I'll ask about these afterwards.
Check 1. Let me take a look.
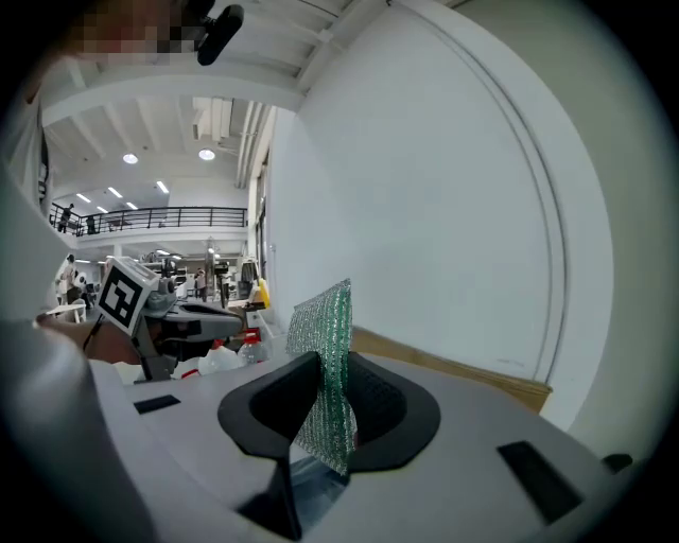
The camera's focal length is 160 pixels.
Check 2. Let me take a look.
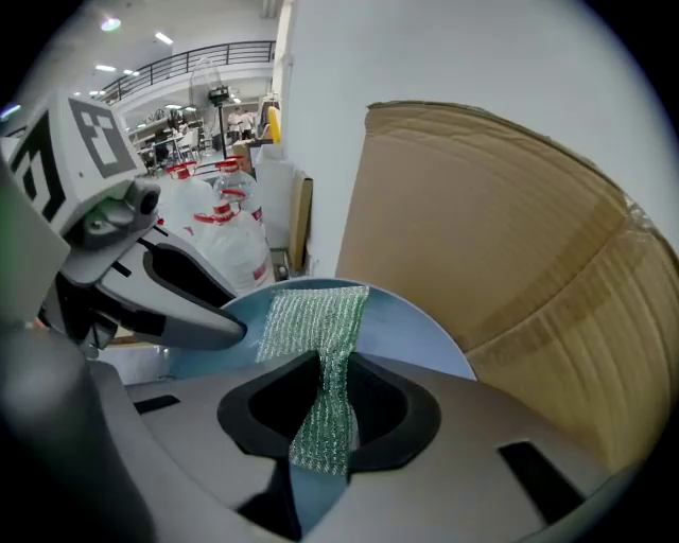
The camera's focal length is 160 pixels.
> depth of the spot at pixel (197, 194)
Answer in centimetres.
Maybe 56.9 centimetres.
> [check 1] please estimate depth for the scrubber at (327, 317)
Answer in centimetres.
That's 11.3 centimetres.
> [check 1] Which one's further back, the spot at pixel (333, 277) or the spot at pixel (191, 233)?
It would be the spot at pixel (191, 233).
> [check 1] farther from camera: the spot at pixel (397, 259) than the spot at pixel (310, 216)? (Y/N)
N.
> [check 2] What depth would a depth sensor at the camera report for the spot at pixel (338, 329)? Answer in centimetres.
Roughly 10.7 centimetres.
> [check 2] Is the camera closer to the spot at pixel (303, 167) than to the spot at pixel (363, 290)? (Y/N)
N.
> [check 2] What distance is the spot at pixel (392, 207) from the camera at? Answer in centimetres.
The spot at pixel (392, 207) sits about 18.8 centimetres away.
